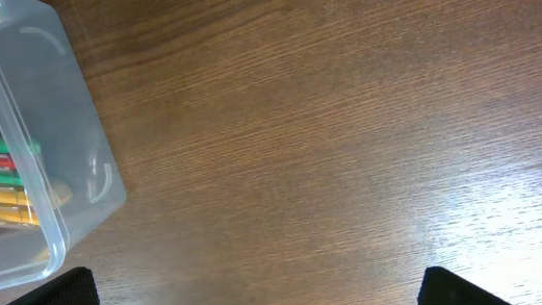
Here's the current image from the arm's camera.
Question: How much left-right adjustment before the fingers are lined up with the container seen at <48, 152>? I need it in cm. Positive means right.
Answer: -12.1

Question: How far does the TCP still need to travel forward to reach the level of the container seen at <48, 152>? I need it in cm.
Answer: 10.8

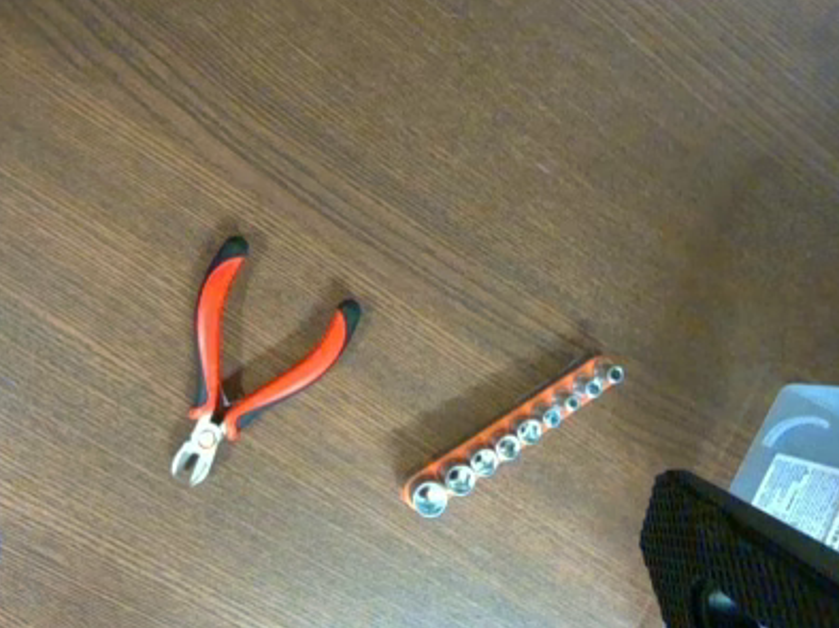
Question: How much left-right adjustment before the fingers are lined up with the orange socket rail seen at <514, 441>? I need it in cm. Positive means right.
Answer: 8.9

Question: How far does the TCP still need to travel forward to reach the level of the orange socket rail seen at <514, 441>? I need it in cm.
Answer: 18.5

